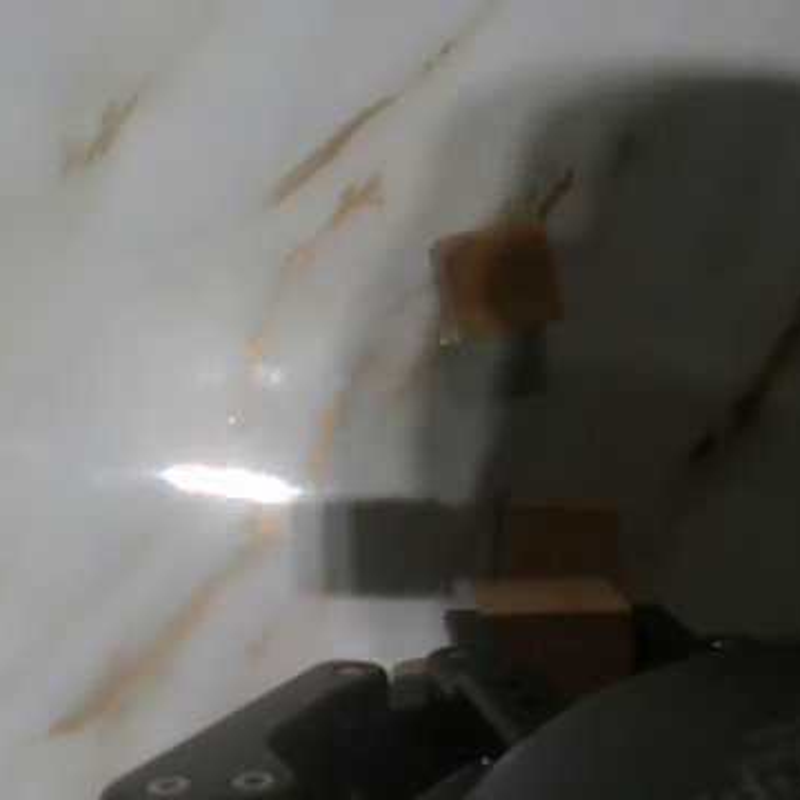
the block near (494, 270) aperture needed	3 cm
